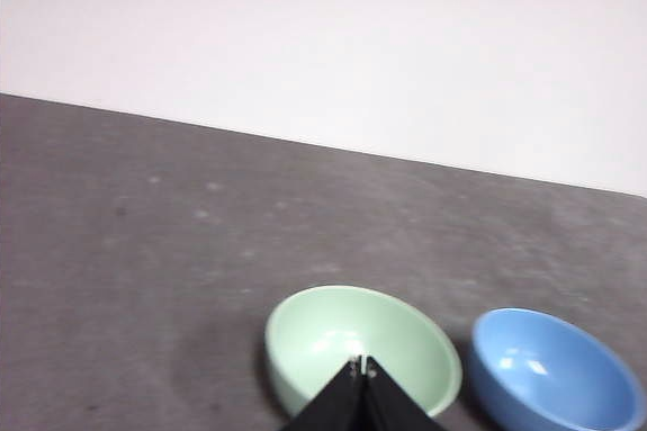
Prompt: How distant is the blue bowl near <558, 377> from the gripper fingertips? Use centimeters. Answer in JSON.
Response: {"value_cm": 37.5}

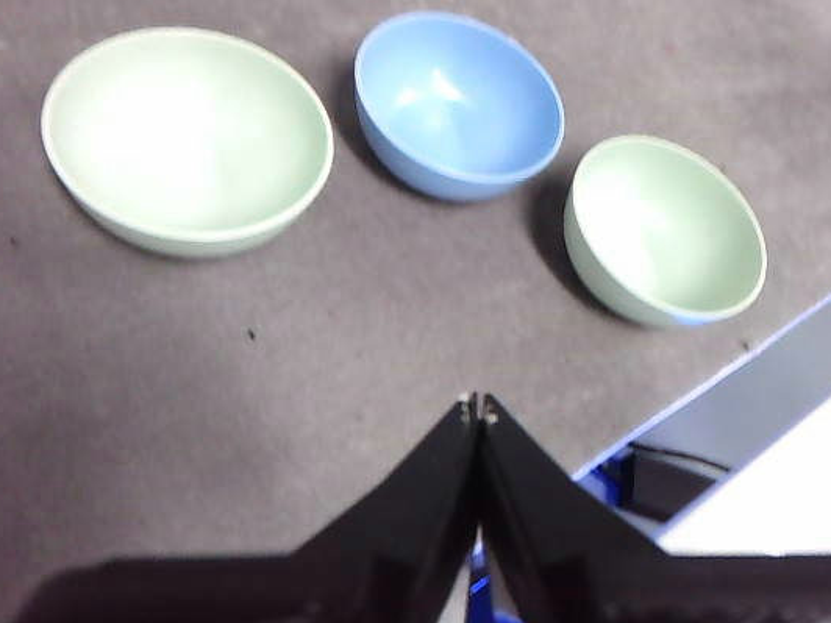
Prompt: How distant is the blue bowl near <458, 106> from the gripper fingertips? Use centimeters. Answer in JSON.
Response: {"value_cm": 39.6}

